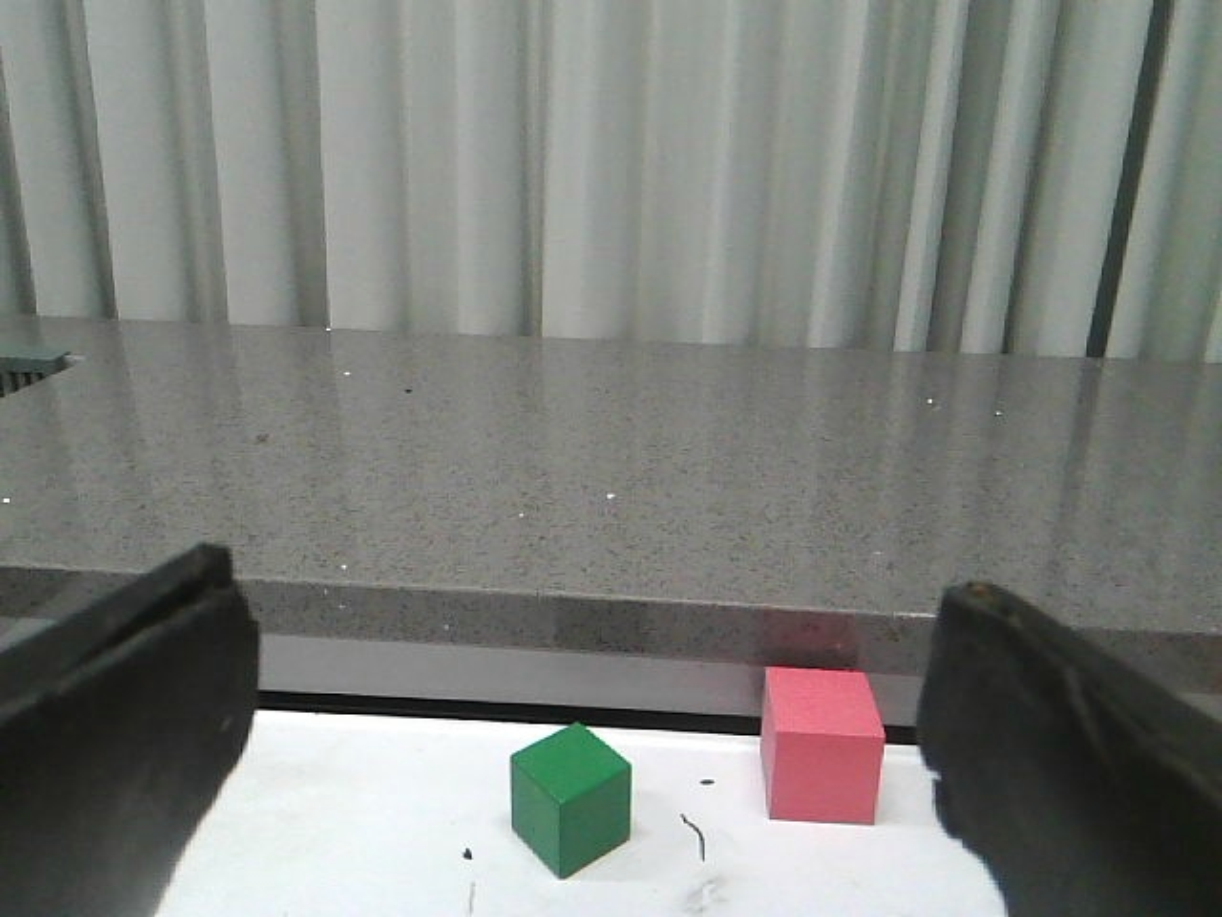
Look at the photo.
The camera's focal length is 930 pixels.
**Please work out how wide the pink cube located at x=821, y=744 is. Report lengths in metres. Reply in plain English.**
The real-world width of the pink cube located at x=821, y=744 is close to 0.067 metres.

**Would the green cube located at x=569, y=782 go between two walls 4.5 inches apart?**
yes

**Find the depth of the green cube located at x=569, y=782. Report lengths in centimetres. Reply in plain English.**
The range from the camera to the green cube located at x=569, y=782 is 48.9 centimetres.

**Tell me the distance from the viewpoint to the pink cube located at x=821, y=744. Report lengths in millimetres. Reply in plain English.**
From where the picture was taken, the pink cube located at x=821, y=744 is about 515 millimetres away.

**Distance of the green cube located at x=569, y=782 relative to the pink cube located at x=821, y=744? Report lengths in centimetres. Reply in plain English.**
The real-world distance between the pink cube located at x=821, y=744 and the green cube located at x=569, y=782 is approximately 14.0 centimetres.

